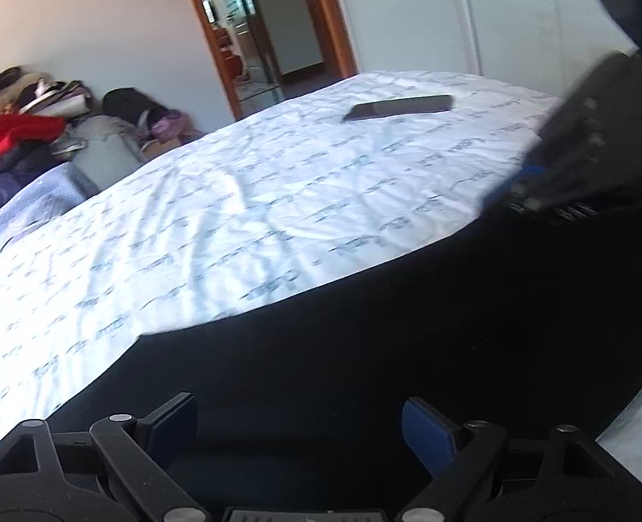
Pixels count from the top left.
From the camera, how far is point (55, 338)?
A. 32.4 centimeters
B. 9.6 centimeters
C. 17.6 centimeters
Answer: A
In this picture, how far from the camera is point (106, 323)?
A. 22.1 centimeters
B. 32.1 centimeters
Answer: B
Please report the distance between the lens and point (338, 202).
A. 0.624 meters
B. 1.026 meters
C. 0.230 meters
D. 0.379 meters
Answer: D
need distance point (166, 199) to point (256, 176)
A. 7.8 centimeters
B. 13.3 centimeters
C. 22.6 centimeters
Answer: B
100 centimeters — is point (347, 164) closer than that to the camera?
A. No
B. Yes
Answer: B
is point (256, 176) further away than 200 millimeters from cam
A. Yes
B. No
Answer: A
